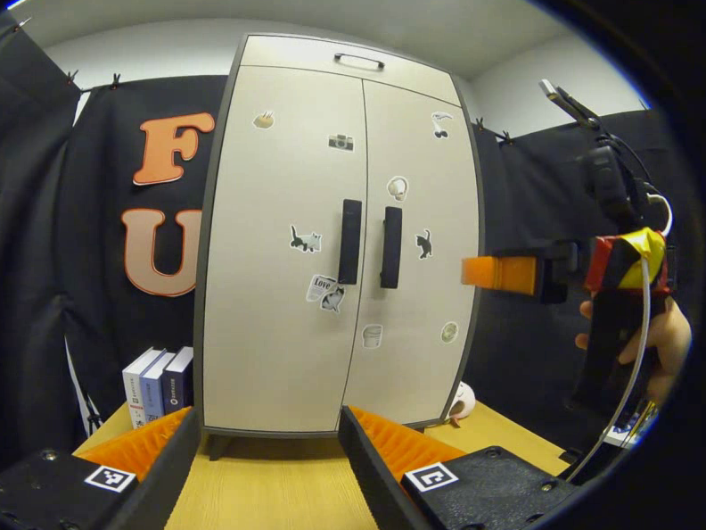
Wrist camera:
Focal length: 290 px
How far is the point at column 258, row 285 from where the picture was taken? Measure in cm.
43.5 centimeters
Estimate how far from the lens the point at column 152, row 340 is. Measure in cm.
74.8 centimeters
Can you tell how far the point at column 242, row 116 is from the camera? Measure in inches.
16.6 inches
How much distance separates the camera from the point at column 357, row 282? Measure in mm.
487 millimeters
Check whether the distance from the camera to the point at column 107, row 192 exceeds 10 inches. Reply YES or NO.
YES
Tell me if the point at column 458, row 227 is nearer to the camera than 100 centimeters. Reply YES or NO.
YES
